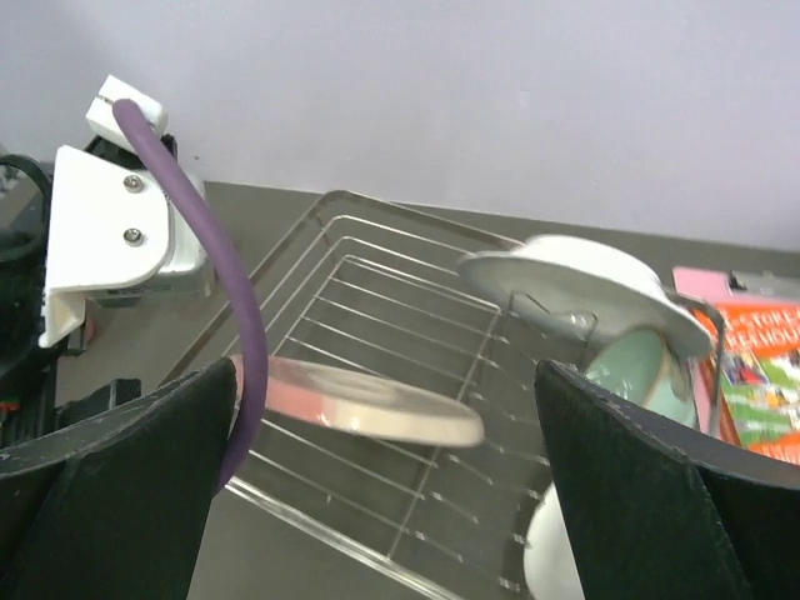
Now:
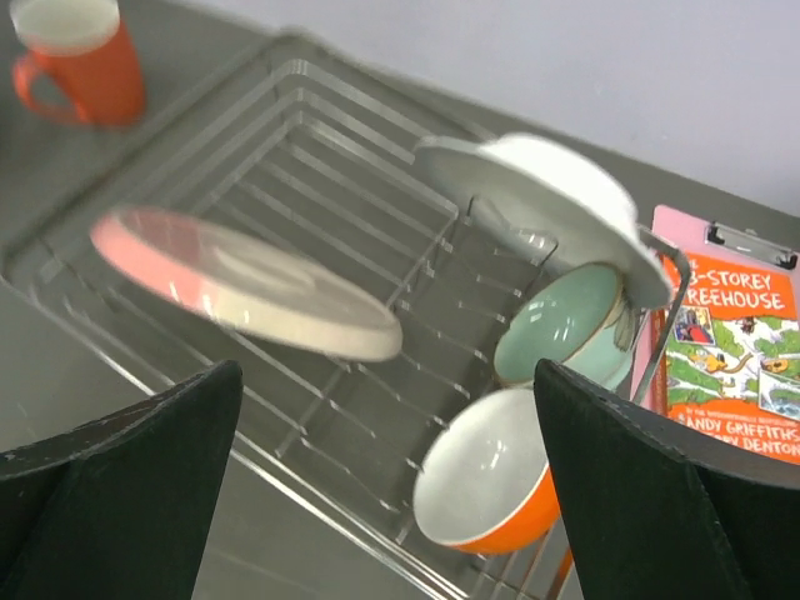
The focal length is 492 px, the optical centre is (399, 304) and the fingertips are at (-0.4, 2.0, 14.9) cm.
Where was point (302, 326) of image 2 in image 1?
[403, 423]
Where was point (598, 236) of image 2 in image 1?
[630, 304]
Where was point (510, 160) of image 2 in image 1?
[538, 257]
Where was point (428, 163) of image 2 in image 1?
[467, 274]
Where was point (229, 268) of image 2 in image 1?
[329, 386]
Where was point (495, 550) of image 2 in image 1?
out of view
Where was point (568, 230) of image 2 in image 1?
[602, 304]
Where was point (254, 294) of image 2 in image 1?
[359, 401]
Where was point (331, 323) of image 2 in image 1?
[430, 415]
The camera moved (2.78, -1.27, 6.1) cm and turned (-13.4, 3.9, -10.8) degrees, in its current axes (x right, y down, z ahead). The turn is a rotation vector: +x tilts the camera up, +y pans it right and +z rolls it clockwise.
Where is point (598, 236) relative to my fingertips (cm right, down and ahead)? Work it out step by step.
Match in image 1: (630, 304)
Lens distortion: small
With the camera's turn undone = (630, 304) rotated by (13.4, -3.9, 10.8) degrees = (601, 230)
Shift in y = 230 − 236 = -6 px, too small to triangulate
Estimated depth ≈ 34.4 cm
Right of the camera = (x − centre x) × depth / focal length = (598 − 399) × 34.4 / 492 = 13.9 cm
Down from the camera = (y − centre y) × depth / focal length = (236 − 304) × 34.4 / 492 = -4.8 cm
Offset = (right, down, depth) − fingertips = (13.9, -4.8, 34.4) − (-0.4, 2.0, 14.9) = (14.3, -6.8, 19.5) cm
If I closed now, would that point be between the fingertips? no
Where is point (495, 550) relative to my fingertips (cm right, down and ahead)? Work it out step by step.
Match in image 1: out of view, so can't triangulate
Estimated depth ≈ 28.1 cm
Right of the camera ≈ 5.5 cm
Down from the camera ≈ 14.2 cm
Offset = (right, down, depth) − fingertips = (5.5, 14.2, 28.1) − (-0.4, 2.0, 14.9) = (5.9, 12.2, 13.2) cm
If I closed now, would that point be between the fingertips? no
